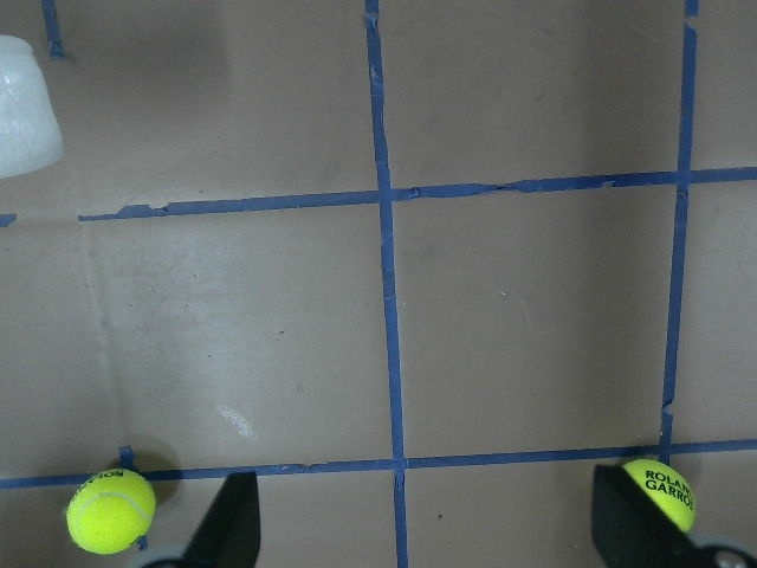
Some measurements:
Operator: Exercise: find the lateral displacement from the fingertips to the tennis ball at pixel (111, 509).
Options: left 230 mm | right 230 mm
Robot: left 230 mm
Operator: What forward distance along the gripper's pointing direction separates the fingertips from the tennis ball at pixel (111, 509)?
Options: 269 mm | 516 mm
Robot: 269 mm
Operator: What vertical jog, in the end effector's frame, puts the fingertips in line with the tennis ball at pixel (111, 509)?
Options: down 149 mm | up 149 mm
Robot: down 149 mm
